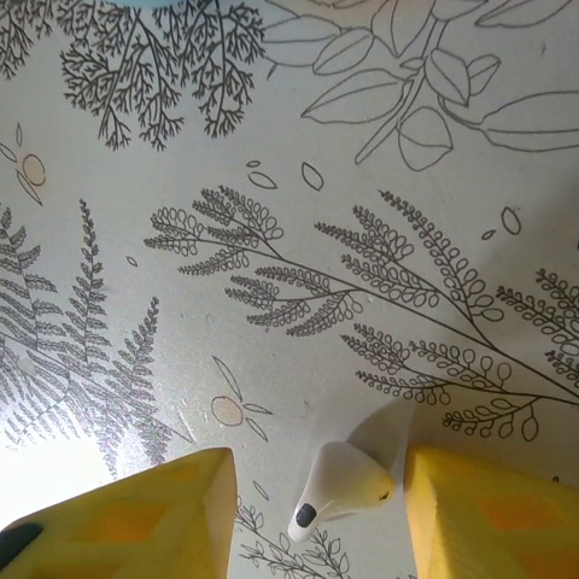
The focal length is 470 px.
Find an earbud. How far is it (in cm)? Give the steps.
Location: (348, 483)
Edge pixels: (317, 455), (344, 514)
Size in the image = sqrt((344 - 317)^2 + (514 - 455)^2) = 65 px
Actual size ≈ 1.2 cm
Depth = focal length * actual size / size in the image = 470 * 1.2 / 65 = 8.7 cm
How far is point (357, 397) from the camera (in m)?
0.095
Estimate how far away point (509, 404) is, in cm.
8.3
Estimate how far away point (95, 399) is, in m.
0.127
